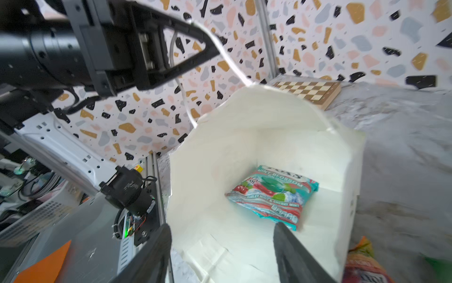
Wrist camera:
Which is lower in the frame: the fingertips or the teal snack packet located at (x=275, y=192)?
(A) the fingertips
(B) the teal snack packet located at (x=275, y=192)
(A)

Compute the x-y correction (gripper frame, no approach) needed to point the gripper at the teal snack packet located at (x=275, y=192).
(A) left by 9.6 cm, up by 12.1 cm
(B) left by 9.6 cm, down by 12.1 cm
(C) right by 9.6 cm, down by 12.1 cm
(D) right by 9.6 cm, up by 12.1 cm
(C)

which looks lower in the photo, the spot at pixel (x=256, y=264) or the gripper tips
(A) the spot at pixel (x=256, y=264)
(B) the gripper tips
(A)

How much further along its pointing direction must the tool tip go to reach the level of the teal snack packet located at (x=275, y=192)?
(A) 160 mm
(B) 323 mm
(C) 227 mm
(A)

